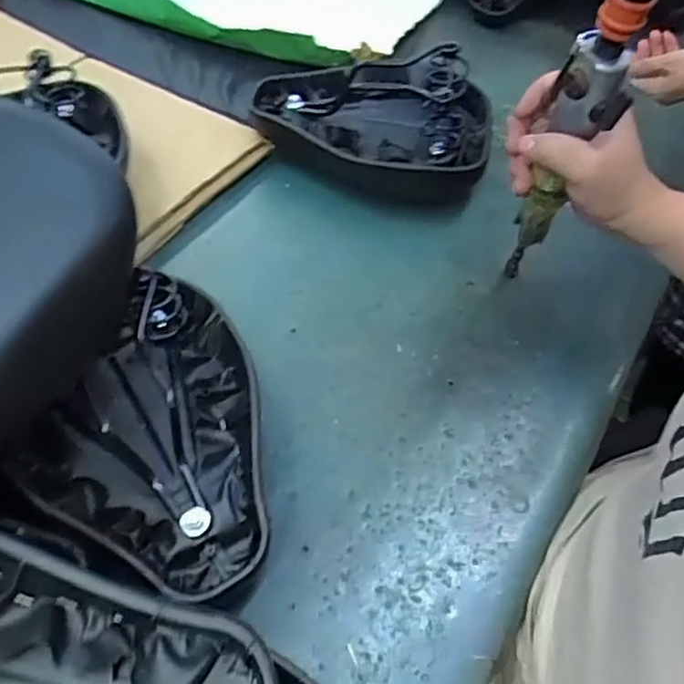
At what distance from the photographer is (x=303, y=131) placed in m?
0.664

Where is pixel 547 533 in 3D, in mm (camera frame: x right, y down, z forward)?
(156, 145, 489)

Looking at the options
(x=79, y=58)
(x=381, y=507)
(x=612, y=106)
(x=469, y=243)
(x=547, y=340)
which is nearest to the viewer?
(x=612, y=106)

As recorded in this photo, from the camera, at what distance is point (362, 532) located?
1.588 feet

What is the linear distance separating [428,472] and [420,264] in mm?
229

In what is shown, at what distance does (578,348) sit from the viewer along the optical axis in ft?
1.940

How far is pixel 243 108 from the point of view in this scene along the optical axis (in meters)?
0.772

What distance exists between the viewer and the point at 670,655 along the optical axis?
0.752ft

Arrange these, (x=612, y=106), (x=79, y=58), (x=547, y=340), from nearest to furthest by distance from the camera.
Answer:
(x=612, y=106) → (x=547, y=340) → (x=79, y=58)

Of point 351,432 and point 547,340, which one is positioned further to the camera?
point 547,340

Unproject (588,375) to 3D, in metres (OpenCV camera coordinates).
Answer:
(0.221, 0.030, 0.573)

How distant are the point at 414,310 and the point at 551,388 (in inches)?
5.70

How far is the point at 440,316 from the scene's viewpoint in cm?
61.1

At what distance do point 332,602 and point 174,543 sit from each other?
4.68 inches

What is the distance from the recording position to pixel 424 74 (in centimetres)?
68.0

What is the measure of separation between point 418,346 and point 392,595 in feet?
0.730

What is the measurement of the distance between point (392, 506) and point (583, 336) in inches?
9.96

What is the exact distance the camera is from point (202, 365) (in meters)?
0.502

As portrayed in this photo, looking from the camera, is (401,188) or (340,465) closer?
(340,465)

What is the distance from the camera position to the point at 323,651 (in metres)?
0.434

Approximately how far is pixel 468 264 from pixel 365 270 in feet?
0.347

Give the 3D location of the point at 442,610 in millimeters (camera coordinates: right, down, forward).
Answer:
(71, 189, 454)

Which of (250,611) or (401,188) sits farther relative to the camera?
(401,188)
